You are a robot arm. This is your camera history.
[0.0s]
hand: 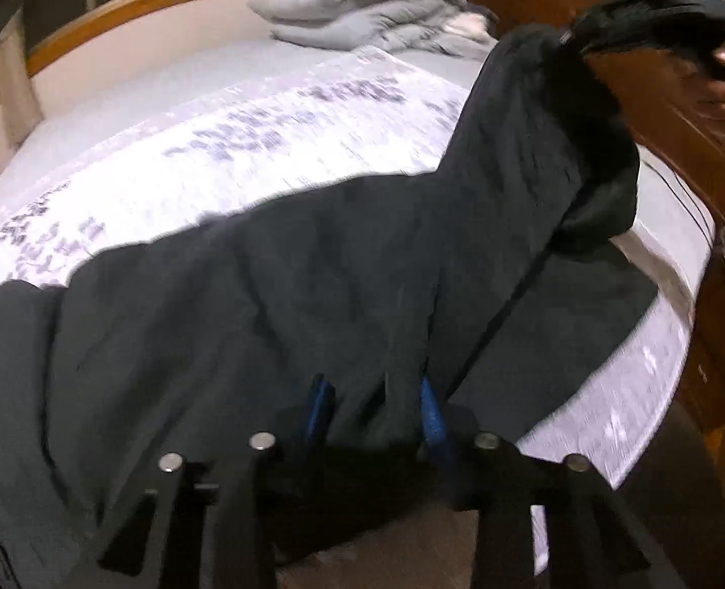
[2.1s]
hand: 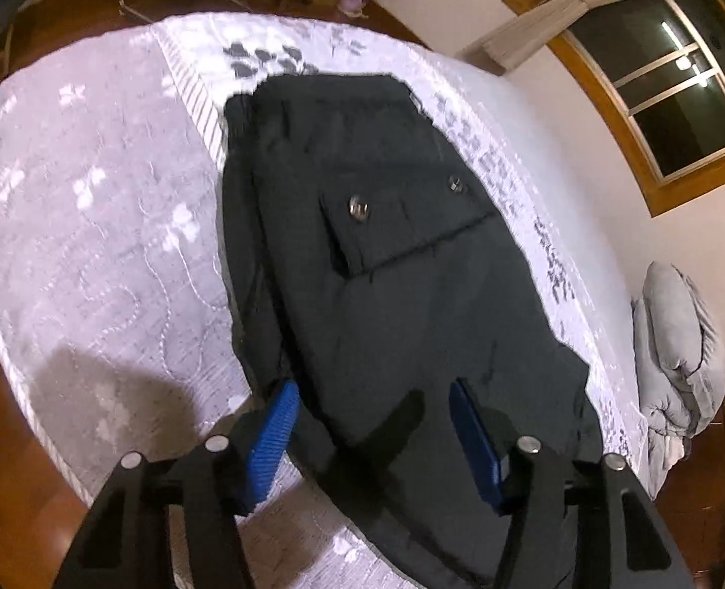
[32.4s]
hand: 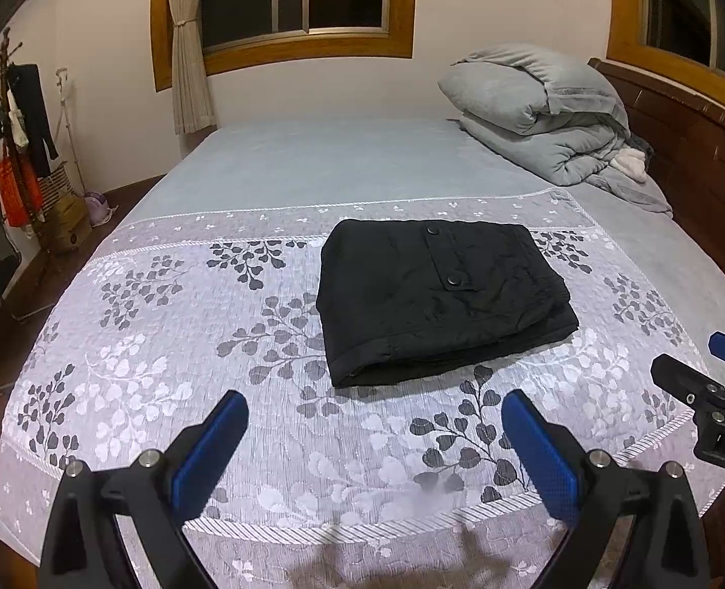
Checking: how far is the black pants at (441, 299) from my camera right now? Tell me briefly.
33.1 cm.

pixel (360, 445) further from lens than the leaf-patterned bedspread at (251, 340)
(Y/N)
N

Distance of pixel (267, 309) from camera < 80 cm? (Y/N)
Y

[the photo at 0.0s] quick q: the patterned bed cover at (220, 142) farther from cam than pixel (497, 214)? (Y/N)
Y

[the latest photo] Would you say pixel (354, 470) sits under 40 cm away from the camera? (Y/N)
Y

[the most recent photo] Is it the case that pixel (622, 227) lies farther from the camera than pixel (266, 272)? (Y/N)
Y

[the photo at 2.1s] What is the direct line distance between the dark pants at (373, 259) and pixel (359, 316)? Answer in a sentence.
It's about 2.5 cm.

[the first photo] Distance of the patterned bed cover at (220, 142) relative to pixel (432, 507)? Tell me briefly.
roughly 38.4 cm

